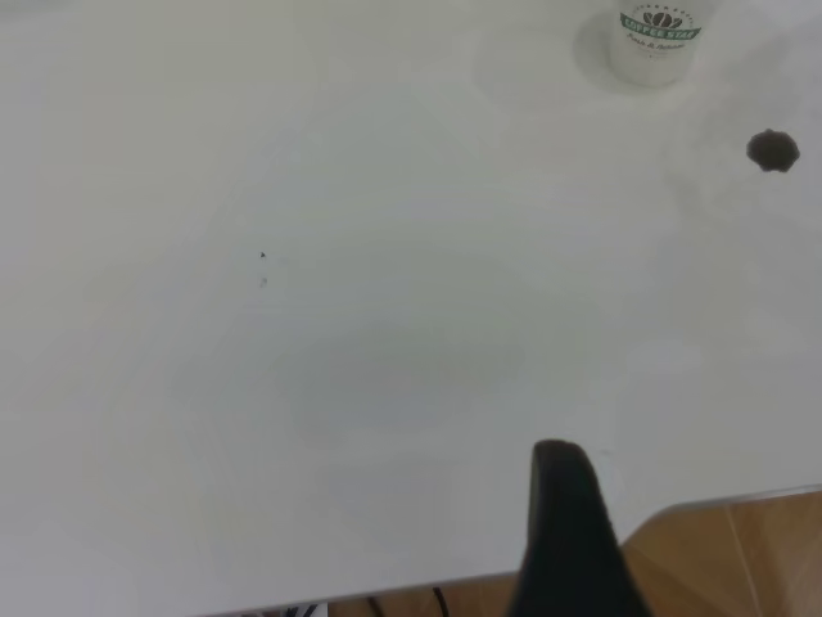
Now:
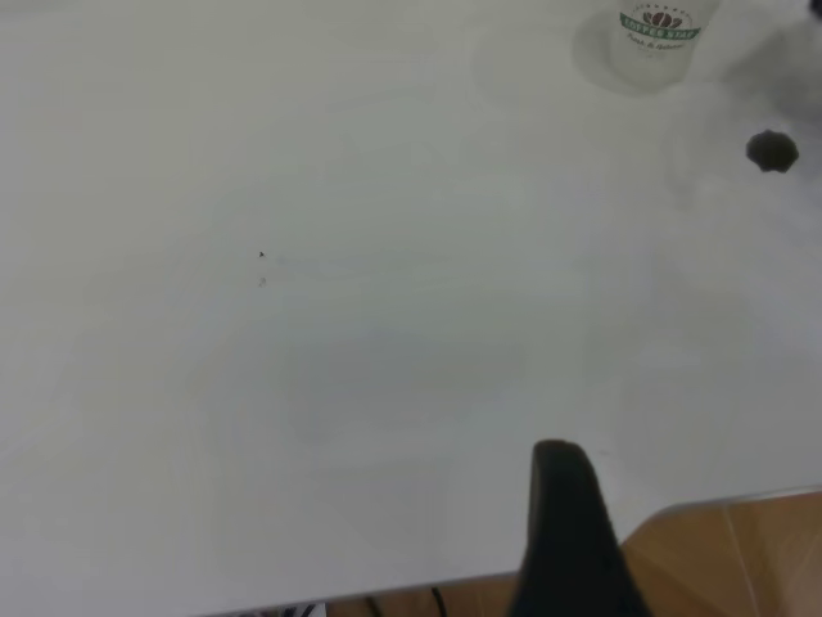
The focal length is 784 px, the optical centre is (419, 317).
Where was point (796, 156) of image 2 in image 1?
[797, 155]
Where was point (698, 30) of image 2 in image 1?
[698, 30]
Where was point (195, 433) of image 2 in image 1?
[197, 434]
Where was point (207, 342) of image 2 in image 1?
[209, 343]
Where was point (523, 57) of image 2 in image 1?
[524, 57]
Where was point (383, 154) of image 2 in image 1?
[384, 155]
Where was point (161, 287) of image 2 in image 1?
[162, 288]
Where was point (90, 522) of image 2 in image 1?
[92, 523]
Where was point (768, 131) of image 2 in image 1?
[769, 131]
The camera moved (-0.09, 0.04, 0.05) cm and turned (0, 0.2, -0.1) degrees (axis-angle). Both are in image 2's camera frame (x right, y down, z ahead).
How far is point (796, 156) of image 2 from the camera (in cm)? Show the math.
Same point in image 1: (797, 155)
Lens distortion: small
With the camera's turn undone = (797, 155) rotated by (0, -0.2, 0.1) degrees = (794, 156)
Parallax in x = 794 - 796 = -2 px, too small to triangulate
Depth ≈ 57.4 cm
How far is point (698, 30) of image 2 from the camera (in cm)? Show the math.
Same point in image 1: (698, 30)
Lens distortion: small
With the camera's turn undone = (698, 30) rotated by (0, -0.2, 0.1) degrees = (695, 31)
Parallax in x = 695 - 698 = -3 px, too small to triangulate
Depth ≈ 54.0 cm
